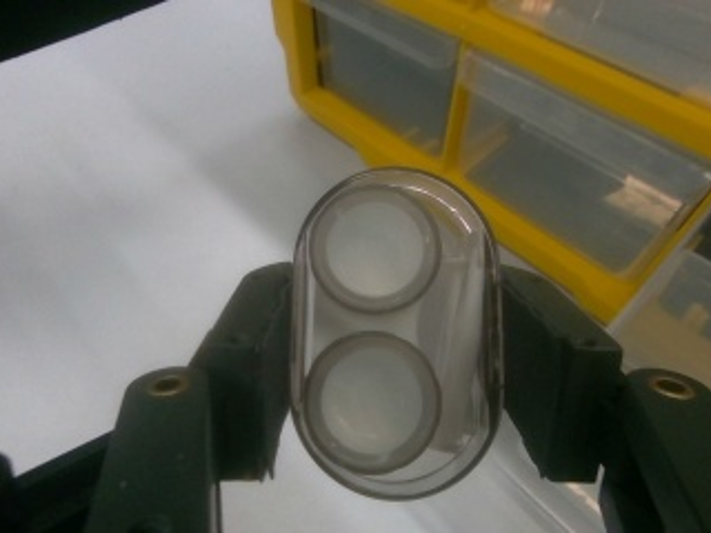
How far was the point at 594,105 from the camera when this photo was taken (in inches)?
7.65

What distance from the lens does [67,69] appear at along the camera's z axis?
399mm

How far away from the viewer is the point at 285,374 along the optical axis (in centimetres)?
8.4

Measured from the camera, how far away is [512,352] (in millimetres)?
84

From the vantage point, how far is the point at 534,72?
204 mm

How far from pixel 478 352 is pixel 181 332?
0.213 metres

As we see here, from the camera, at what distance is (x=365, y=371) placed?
0.076m

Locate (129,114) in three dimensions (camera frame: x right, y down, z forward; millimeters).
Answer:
(-172, -116, 365)

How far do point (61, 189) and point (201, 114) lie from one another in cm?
11.2

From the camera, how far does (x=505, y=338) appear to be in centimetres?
8.5

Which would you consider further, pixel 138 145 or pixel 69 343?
pixel 138 145

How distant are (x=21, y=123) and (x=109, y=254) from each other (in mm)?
163

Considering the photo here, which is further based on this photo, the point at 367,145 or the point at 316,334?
the point at 367,145

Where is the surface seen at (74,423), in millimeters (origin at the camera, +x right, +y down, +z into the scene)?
(-135, 75, 229)

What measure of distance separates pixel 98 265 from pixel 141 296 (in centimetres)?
3.8

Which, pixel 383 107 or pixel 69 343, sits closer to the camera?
pixel 69 343

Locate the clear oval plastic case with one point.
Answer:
[394, 334]

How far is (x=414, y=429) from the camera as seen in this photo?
7.5cm
